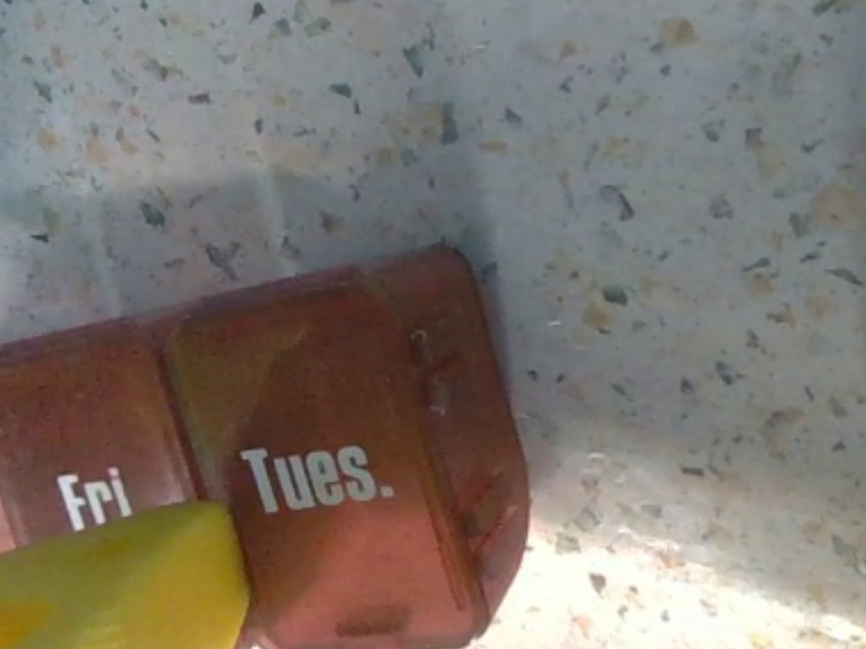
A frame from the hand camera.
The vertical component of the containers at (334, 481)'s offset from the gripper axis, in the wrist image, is 1.0 cm up.
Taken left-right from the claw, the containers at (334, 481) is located 2.3 cm to the left.
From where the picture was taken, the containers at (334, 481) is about 8.8 cm away.
